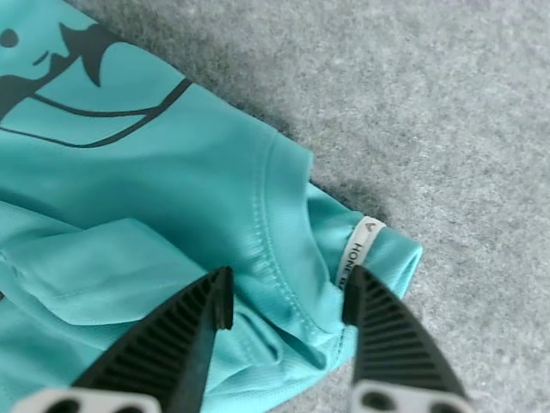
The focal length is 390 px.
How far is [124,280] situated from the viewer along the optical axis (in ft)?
0.462

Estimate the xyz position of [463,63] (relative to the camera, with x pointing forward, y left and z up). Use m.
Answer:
(0.198, -0.092, 0.073)

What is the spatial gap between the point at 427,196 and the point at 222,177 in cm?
10.6

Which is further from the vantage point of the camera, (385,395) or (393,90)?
(393,90)

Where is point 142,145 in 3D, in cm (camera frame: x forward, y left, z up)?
(16.8, 6.1, 2.6)

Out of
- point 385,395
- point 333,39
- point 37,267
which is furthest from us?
point 333,39

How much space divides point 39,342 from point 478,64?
0.245m

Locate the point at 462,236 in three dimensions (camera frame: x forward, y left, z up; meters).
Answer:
(0.198, -0.092, -0.015)

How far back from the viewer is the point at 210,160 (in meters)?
0.162

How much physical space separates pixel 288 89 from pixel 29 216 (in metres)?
0.127

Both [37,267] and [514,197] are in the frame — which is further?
[514,197]

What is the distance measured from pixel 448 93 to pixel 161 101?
140mm

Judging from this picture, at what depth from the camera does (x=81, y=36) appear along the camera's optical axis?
0.571 ft

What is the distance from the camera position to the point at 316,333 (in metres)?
0.149

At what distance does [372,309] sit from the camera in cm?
10.3

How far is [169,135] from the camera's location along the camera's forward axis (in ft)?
0.549

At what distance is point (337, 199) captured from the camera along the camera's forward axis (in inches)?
7.64

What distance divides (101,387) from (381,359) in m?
0.058

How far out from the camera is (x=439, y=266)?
0.198m

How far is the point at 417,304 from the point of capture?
19.7 cm

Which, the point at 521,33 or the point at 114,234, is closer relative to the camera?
the point at 114,234

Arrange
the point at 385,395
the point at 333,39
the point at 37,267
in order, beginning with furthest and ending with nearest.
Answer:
the point at 333,39, the point at 37,267, the point at 385,395

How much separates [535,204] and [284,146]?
0.449ft
